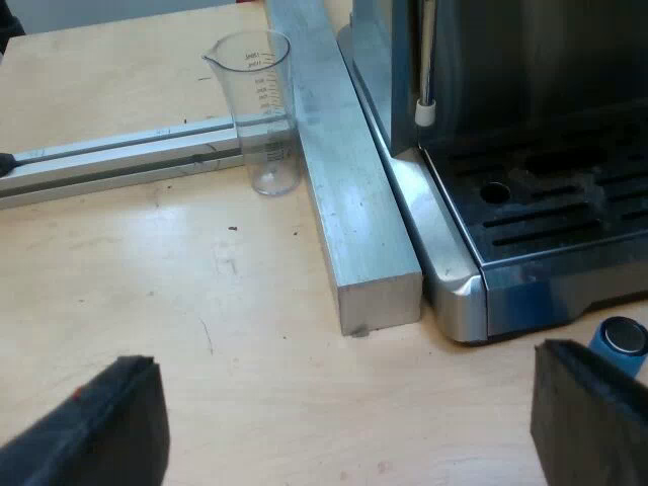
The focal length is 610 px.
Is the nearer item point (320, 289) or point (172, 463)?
point (172, 463)

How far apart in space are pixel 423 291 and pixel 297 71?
22.4 cm

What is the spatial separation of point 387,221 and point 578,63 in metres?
0.16

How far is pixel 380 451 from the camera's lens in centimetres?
34.1

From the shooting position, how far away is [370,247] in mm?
370

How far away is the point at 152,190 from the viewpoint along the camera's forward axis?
496 mm

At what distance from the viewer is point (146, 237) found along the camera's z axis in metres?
0.46

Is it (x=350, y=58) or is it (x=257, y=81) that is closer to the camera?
(x=257, y=81)

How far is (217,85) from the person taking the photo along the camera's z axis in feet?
1.92

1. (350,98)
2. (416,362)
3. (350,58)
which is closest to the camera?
(416,362)

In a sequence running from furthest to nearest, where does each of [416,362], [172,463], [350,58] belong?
[350,58]
[416,362]
[172,463]

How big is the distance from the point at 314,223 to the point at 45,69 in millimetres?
363

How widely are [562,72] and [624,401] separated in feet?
1.18

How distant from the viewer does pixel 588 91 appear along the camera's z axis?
1.377ft

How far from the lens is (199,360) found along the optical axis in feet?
1.27

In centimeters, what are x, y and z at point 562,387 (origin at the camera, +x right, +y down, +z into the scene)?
(3.9, 2.2, 10.6)

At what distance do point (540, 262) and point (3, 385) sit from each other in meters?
0.33

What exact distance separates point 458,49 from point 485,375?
0.648ft

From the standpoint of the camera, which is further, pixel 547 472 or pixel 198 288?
pixel 198 288

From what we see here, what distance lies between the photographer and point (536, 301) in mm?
357

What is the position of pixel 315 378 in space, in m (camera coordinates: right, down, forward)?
(-0.010, 0.073, 0.373)

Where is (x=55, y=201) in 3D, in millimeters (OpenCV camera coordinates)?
(-221, -45, 495)

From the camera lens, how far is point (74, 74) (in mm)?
616
